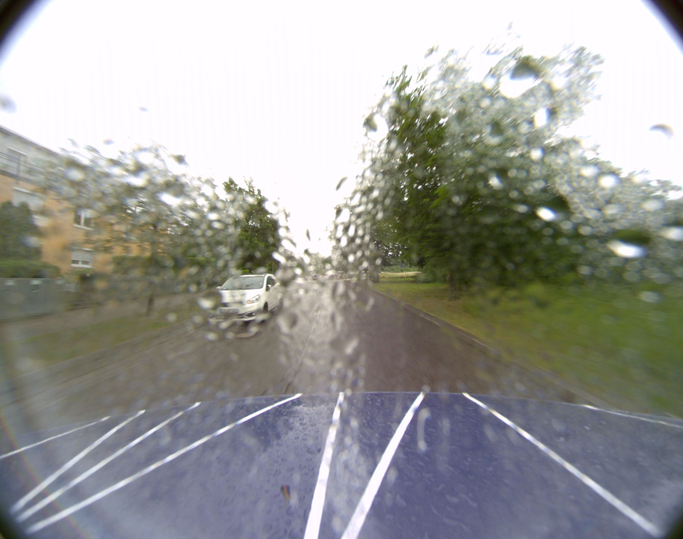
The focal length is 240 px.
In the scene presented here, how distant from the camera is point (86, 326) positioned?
291 inches

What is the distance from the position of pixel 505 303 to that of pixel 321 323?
563cm

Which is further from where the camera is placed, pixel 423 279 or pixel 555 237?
pixel 423 279

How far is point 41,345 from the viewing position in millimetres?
4891

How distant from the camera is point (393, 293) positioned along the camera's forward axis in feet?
47.2

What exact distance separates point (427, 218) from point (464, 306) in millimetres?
3069

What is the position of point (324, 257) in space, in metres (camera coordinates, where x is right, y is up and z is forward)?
(-5.09, 3.92, 65.51)

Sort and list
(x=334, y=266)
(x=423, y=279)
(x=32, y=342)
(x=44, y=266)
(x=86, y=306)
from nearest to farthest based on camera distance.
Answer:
(x=32, y=342) → (x=44, y=266) → (x=86, y=306) → (x=423, y=279) → (x=334, y=266)

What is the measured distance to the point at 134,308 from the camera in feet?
34.1

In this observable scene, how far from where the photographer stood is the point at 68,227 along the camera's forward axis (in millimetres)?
15116

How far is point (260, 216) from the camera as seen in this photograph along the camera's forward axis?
45.2 feet

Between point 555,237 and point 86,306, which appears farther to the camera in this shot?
point 86,306

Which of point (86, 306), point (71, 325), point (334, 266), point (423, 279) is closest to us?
point (71, 325)

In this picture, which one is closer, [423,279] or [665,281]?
[665,281]

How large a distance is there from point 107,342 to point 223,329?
8.10 feet

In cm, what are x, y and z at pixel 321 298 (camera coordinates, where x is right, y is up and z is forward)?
(-122, -150, 1375)

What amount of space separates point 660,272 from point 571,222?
16.7 ft

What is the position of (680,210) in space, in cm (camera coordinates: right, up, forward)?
(1189, 218, 846)

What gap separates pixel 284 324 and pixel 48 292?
858cm

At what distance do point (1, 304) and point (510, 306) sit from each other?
1525 centimetres

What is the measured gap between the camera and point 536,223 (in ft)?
19.7

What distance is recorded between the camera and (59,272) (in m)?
8.81

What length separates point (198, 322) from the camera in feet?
23.8
